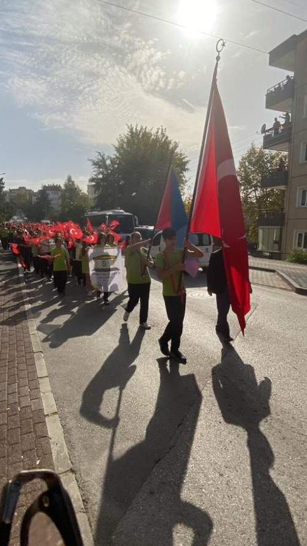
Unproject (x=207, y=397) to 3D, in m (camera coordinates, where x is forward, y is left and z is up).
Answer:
(4.03, -0.64, -1.48)

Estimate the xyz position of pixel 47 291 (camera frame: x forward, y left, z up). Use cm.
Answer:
(1078, 339, -60)

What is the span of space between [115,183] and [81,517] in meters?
42.4

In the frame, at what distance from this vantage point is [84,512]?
2418 mm

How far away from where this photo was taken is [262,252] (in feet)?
85.5

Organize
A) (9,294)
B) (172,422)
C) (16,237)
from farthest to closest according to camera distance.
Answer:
(16,237) → (9,294) → (172,422)

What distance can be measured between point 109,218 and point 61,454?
22.7 meters

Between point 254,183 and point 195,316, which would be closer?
point 195,316

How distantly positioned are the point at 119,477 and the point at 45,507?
1.79m

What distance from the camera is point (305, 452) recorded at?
3.06 meters

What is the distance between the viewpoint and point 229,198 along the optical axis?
14.4 ft

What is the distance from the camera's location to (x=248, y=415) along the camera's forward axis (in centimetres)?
363

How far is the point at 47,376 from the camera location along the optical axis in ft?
15.0

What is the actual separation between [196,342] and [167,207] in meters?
2.41

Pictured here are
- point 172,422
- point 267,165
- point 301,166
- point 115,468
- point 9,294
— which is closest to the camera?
point 115,468

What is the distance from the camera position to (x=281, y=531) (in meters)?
2.27

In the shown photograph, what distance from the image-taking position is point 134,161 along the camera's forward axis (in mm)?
40770

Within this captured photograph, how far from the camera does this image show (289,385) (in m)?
4.26

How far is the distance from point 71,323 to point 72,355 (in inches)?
76.0

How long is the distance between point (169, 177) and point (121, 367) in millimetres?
3378

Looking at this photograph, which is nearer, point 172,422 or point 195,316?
point 172,422

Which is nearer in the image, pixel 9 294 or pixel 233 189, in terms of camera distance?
pixel 233 189

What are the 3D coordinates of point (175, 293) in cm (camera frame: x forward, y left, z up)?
(499, -32, -30)
